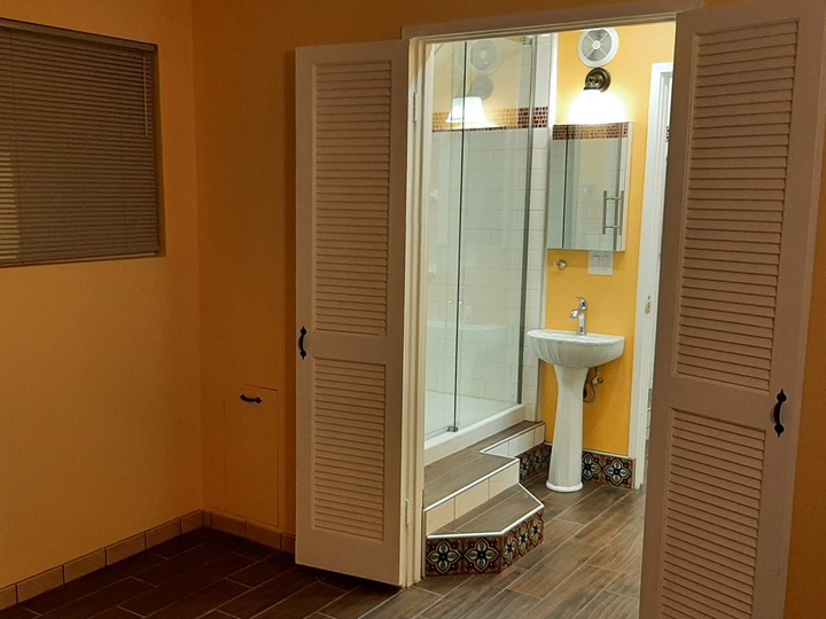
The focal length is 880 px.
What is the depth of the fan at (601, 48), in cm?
439.4
